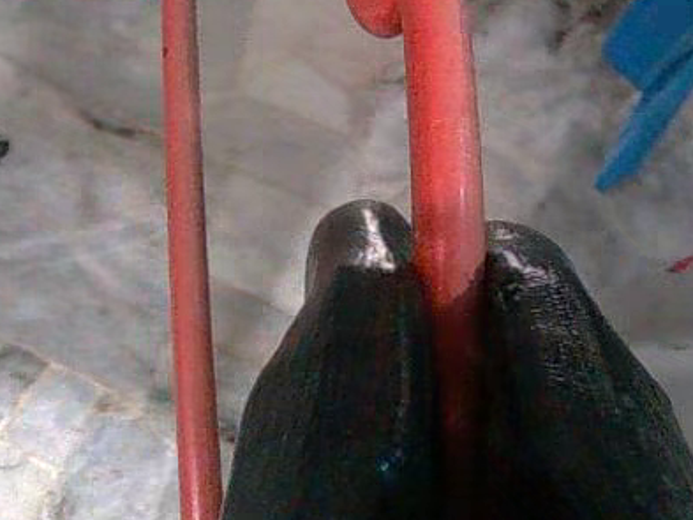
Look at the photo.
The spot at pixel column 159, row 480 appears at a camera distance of 72 cm.
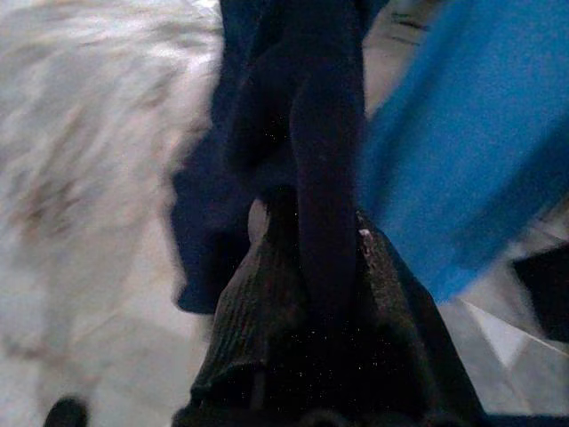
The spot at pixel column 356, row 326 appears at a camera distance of 6 cm.
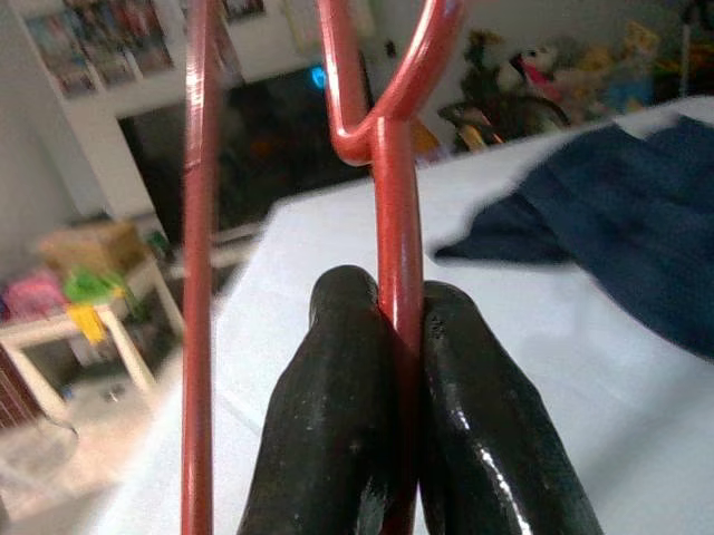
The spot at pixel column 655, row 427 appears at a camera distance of 17 cm.
